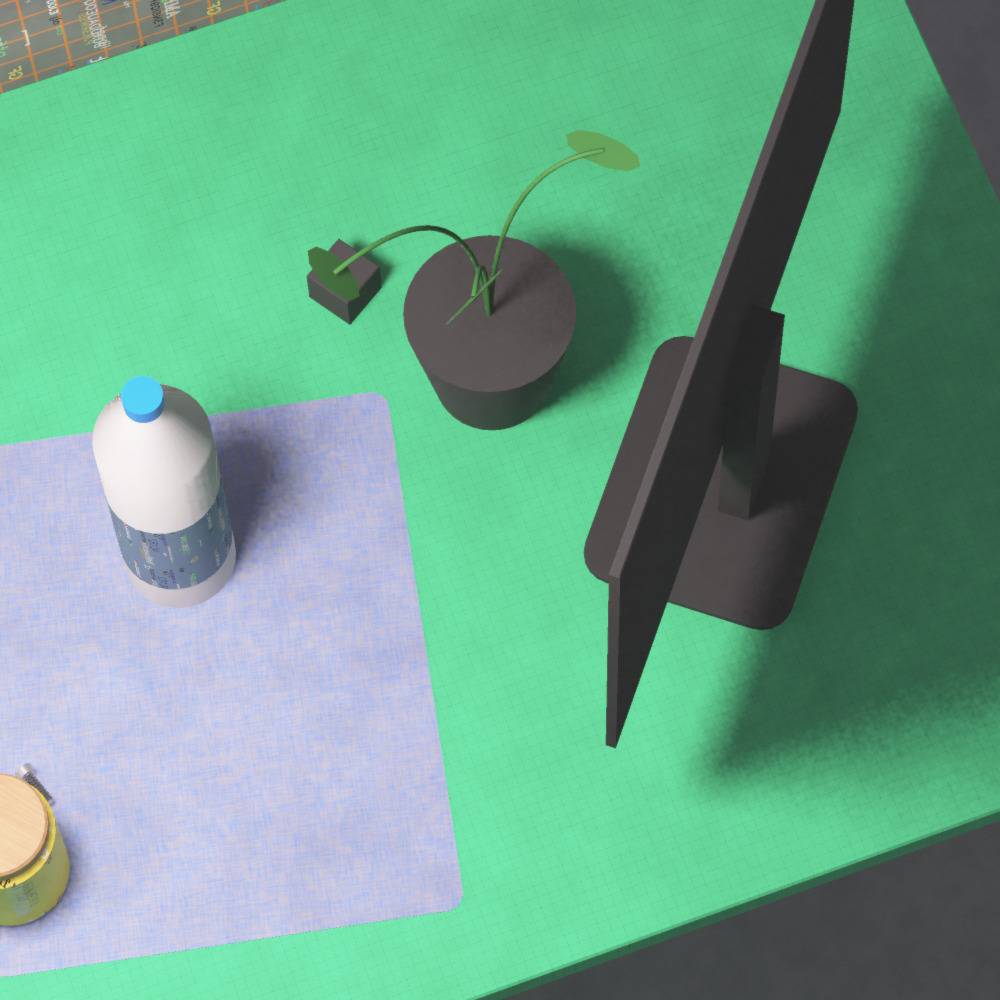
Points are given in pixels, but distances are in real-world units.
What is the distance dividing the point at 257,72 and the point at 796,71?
0.680 meters

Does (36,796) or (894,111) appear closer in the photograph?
(36,796)

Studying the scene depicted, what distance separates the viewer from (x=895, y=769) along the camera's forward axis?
319.9 centimetres

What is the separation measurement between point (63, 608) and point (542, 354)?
0.426 m

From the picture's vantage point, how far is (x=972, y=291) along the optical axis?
335.3cm

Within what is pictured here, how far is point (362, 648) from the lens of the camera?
3244 mm

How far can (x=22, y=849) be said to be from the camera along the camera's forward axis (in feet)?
10.043

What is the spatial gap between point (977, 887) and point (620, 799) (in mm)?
1028

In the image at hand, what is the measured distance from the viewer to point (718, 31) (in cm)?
344.7

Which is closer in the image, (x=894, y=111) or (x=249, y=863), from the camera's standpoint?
(x=249, y=863)

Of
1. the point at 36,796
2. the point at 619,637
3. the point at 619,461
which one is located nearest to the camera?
the point at 619,637

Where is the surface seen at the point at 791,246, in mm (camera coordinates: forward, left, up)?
(3216, -225, 196)

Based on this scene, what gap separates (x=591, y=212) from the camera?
3386 mm

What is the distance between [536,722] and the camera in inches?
126.72

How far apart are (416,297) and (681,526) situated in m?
0.319

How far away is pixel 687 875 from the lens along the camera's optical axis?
10.398ft

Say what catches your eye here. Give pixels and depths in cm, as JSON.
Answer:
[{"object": "bottle", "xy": [165, 493], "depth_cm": 304.7}, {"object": "bolt", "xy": [32, 780], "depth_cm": 319.5}]

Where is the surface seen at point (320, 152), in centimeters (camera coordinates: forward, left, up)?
(341.1, 14.7, 28.4)
